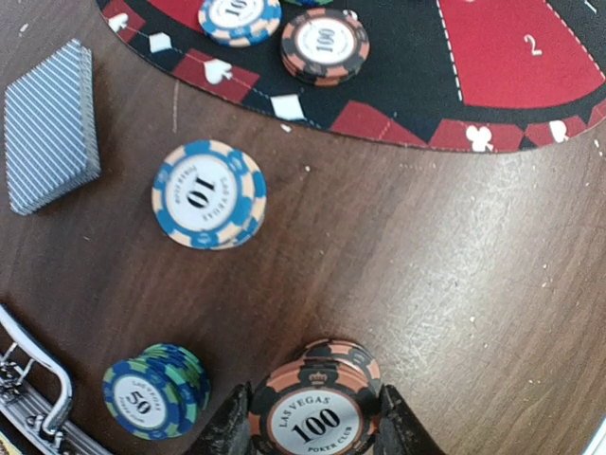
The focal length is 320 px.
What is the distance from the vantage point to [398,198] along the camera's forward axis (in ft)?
0.455

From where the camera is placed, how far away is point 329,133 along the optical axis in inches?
5.45

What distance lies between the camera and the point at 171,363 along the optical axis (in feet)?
0.396

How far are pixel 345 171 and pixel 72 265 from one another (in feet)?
0.490

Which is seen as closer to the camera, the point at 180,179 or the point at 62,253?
the point at 180,179

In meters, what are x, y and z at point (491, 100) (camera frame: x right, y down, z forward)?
(0.093, -0.070, 0.137)

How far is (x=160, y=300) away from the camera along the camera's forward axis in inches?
5.41

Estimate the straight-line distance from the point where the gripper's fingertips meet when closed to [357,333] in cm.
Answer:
5.0

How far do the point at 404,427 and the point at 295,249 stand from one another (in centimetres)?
8.8

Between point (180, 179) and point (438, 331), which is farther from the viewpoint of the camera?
point (438, 331)

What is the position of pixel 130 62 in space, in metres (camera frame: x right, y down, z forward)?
(-0.100, -0.097, 0.139)

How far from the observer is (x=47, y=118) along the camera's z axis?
0.401ft

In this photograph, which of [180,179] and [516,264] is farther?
[516,264]

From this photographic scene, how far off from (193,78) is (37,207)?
0.112 meters

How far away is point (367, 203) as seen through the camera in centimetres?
13.9

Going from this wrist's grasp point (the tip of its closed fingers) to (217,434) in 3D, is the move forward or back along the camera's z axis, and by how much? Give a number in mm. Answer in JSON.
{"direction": "back", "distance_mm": 28}

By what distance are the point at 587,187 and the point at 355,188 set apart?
14.5cm

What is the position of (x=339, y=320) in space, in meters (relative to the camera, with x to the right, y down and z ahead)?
(0.012, 0.037, 0.138)

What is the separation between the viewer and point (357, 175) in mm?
139

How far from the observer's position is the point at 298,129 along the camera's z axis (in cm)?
13.9

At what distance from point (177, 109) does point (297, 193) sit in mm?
74

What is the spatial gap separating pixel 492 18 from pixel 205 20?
16.3 centimetres

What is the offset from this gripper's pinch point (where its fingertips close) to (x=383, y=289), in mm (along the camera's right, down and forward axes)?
(31, -30, 45)

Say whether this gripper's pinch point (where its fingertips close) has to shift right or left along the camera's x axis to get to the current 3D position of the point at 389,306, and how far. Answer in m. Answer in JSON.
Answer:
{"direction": "right", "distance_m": 0.034}

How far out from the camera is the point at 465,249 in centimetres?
13.9
